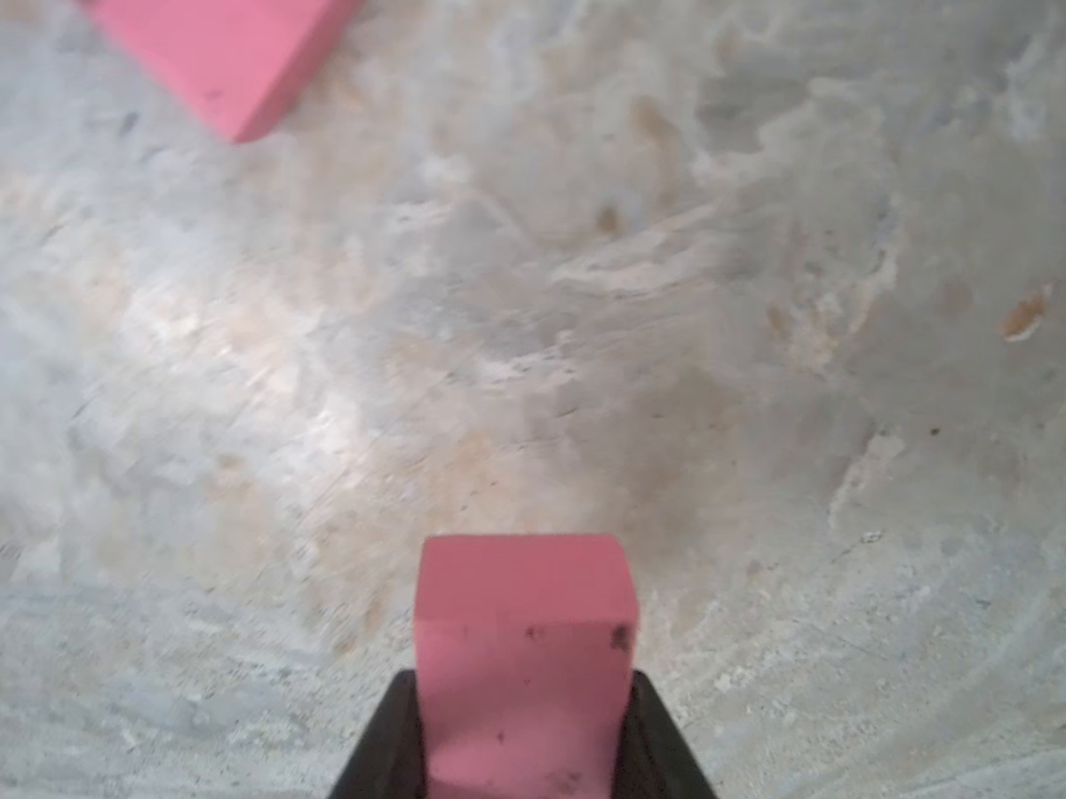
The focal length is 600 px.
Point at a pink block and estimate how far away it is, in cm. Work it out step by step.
Location: (523, 604)
Edge pixels: (418, 696), (628, 696)
Span in the image = 628 - 418 = 210 px
Physical span ~ 2.8 cm
Depth = focal length * physical span / span in the image = 600 * 2.8 / 210 = 8.0 cm
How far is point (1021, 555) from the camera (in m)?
0.14
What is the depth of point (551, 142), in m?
0.11
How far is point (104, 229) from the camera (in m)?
0.11
